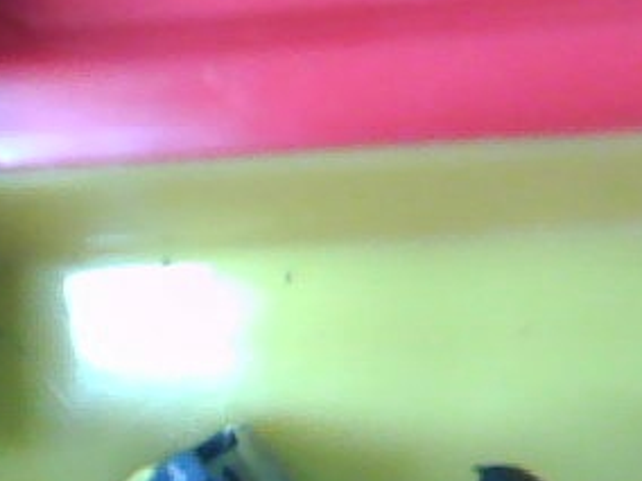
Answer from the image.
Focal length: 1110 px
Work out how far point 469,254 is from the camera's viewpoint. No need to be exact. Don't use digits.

One hundred eighty-two millimetres

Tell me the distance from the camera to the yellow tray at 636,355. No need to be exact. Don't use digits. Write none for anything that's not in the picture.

One hundred eighty-three millimetres

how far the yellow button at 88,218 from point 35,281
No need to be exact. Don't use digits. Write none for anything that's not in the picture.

none

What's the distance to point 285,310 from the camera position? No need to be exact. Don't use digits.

One hundred eighty-one millimetres

